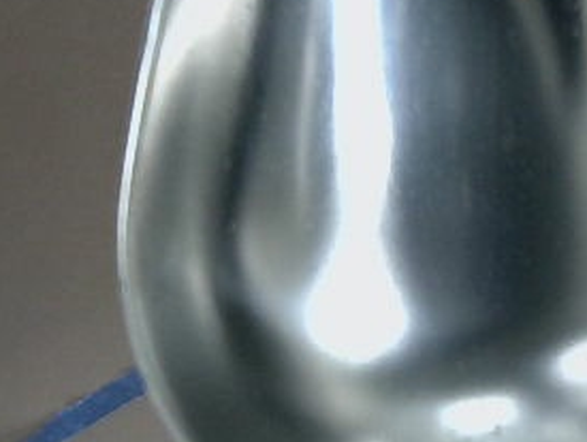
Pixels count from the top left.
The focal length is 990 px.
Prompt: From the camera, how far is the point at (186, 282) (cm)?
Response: 16.7 cm.

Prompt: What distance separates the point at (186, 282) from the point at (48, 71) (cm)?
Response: 19.8 cm.

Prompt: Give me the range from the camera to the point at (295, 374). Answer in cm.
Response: 16.1 cm.

